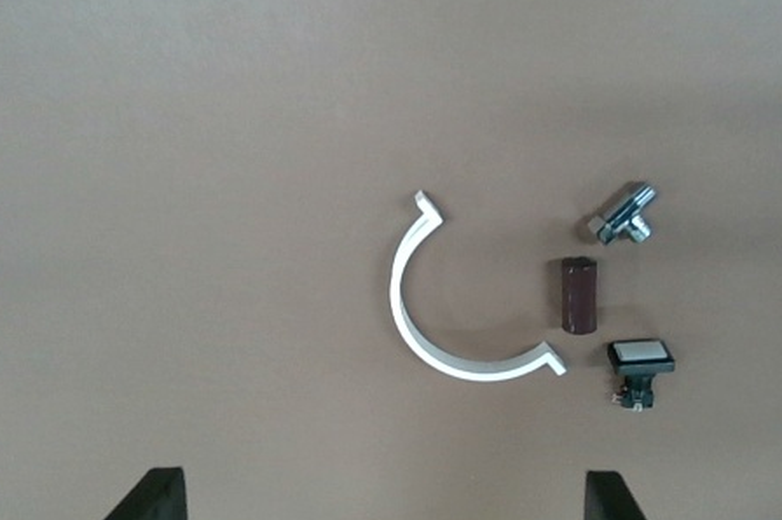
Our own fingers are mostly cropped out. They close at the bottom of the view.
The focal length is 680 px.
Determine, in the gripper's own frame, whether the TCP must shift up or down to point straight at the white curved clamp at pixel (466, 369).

Down

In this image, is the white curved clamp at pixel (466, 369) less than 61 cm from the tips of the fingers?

Yes

